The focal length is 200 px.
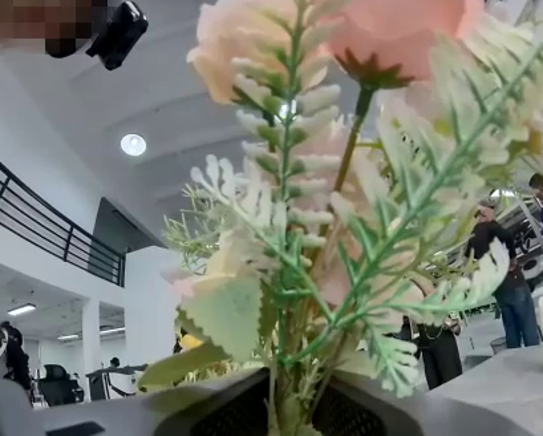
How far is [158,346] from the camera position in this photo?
3065 mm

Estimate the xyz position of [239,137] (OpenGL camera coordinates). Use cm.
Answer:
(-88.3, 221.3, -558.1)

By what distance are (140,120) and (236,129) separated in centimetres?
238.7

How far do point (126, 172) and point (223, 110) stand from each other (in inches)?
119.03

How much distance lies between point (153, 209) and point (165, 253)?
2536 millimetres

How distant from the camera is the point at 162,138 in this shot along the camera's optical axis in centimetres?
499.5

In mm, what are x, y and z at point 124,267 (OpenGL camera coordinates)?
(-3457, -984, -4125)

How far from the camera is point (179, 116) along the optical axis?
4.725m

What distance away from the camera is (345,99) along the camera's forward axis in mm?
4670

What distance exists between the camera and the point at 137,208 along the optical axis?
5.348 metres

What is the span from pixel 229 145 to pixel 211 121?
0.832 m

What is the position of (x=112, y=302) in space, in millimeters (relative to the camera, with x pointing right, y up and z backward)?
(-3350, -1532, -3399)

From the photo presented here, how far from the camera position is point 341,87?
4.419 meters

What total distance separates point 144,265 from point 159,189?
280.7cm

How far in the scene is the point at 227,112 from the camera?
16.362 ft

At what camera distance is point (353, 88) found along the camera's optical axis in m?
4.419

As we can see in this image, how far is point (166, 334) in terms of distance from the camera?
317.2cm
